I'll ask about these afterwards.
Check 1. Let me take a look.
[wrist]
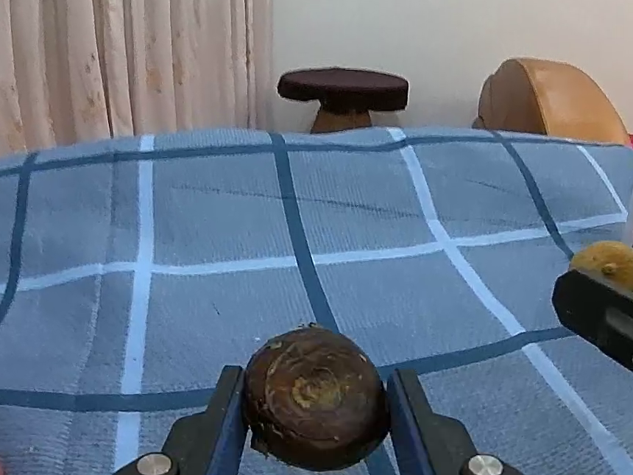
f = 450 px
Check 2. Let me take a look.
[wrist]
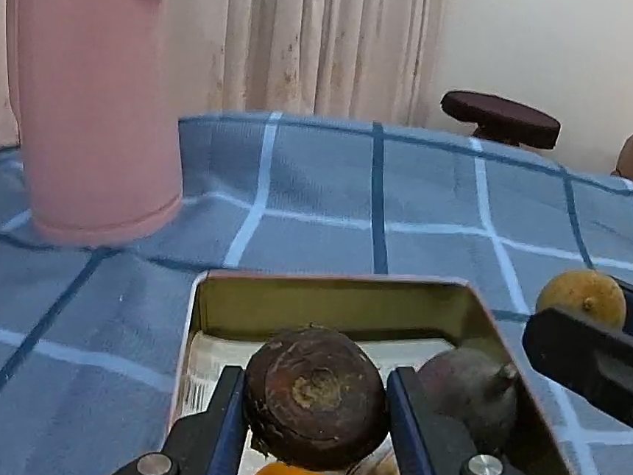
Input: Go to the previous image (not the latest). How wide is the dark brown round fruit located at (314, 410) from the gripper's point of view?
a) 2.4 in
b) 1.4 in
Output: b
